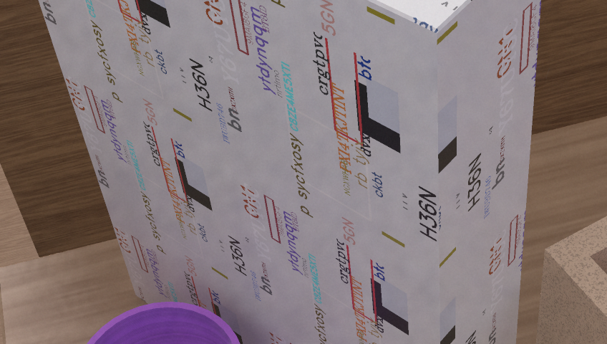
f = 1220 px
lens-to-point (208, 61) distance: 41.9 cm.
point (89, 106) depth: 51.3 cm.
point (600, 226)/point (167, 289) farther from lens: Point (167, 289).
range point (513, 342) to point (222, 221): 13.1 cm.
distance camera to point (513, 342): 50.6 cm.
